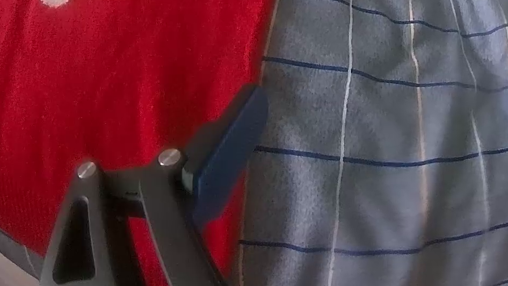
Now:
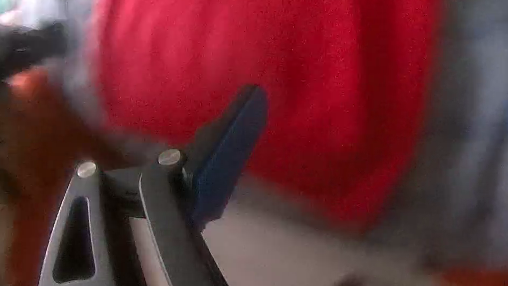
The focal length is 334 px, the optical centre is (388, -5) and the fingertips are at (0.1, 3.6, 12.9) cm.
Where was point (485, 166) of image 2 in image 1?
[301, 277]
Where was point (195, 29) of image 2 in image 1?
out of view
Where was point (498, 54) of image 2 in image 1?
[309, 175]
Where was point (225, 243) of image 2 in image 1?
out of view
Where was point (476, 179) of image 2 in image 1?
out of view
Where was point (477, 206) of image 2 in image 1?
out of view
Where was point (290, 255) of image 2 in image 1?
out of view
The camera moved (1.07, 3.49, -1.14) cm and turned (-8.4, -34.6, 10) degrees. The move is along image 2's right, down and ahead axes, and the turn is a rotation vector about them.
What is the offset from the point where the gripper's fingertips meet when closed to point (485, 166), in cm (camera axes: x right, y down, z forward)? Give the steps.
Same point in image 1: (301, 277)
Lens distortion: too large to triangulate
Estimated depth ≈ 13.6 cm
Right of the camera ≈ 4.5 cm
Down from the camera ≈ 8.0 cm
Offset = (right, down, depth) - fingertips = (4.5, 8.0, 13.6) - (0.1, 3.6, 12.9) = (4.4, 4.4, 0.7) cm
Would the fingertips close on that exact spot? no
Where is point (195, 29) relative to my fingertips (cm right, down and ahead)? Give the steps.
Same point in image 1: out of view, so can't triangulate
Estimated depth ≈ 19.6 cm
Right of the camera ≈ -13.0 cm
Down from the camera ≈ 2.3 cm
Offset = (right, down, depth) - fingertips = (-13.0, 2.3, 19.6) - (0.1, 3.6, 12.9) = (-13.1, -1.3, 6.7) cm
Would the fingertips close on that exact spot? no
